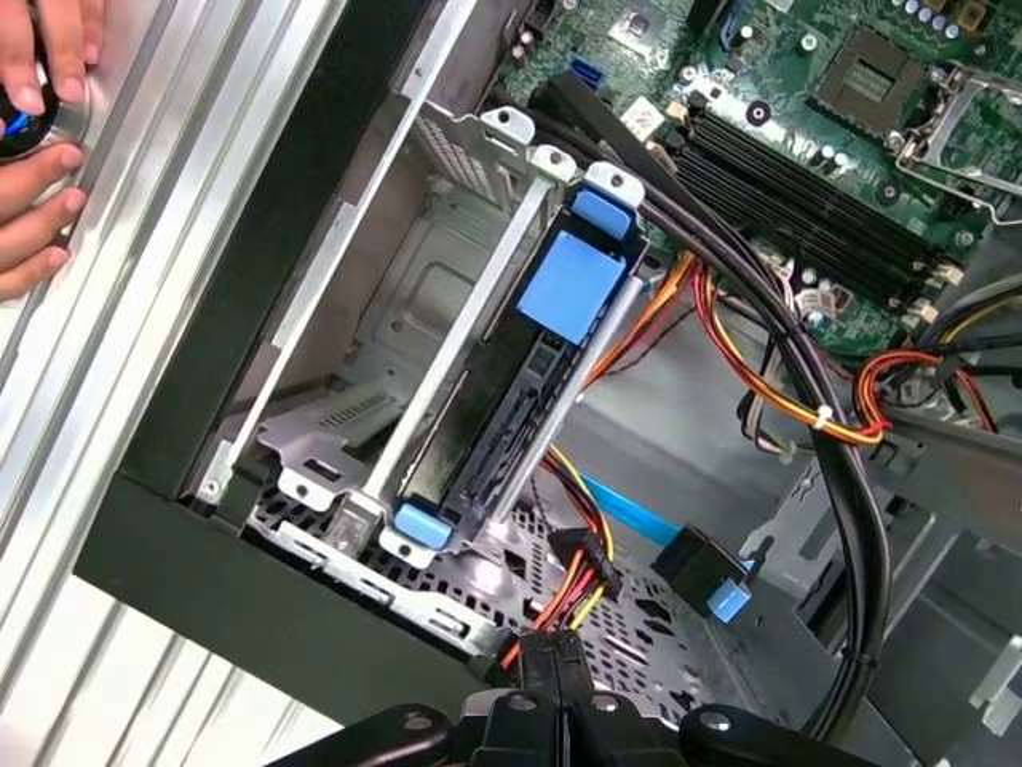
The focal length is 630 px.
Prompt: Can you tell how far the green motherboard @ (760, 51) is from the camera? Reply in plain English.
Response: The estimated depth of the green motherboard @ (760, 51) from the camera is 29.9 cm.

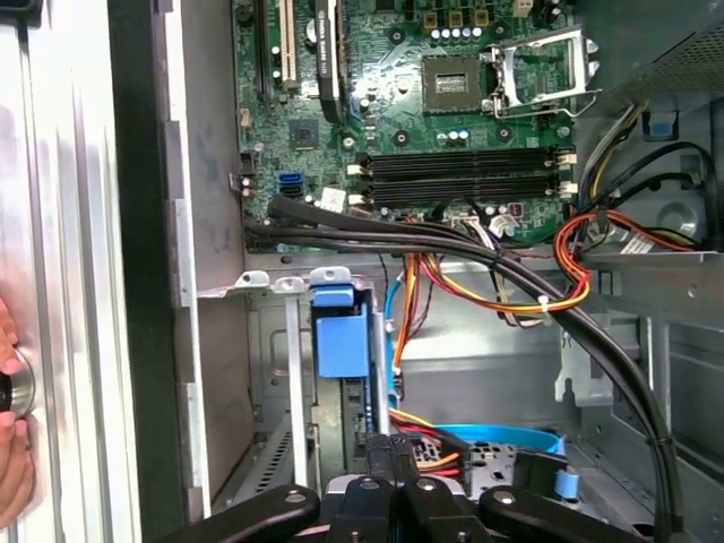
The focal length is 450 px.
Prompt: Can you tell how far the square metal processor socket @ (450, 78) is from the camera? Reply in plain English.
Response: The estimated depth of the square metal processor socket @ (450, 78) from the camera is 32.4 cm.

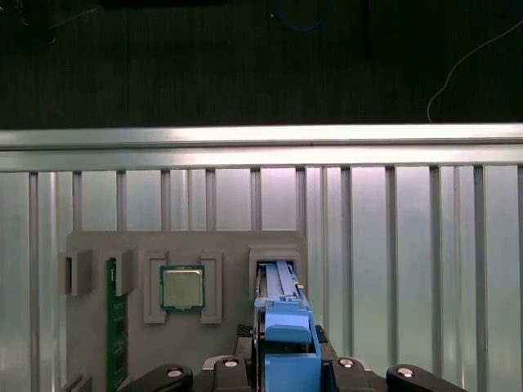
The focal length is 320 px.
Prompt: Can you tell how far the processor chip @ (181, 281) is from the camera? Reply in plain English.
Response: The estimated depth of the processor chip @ (181, 281) from the camera is 26.4 cm.

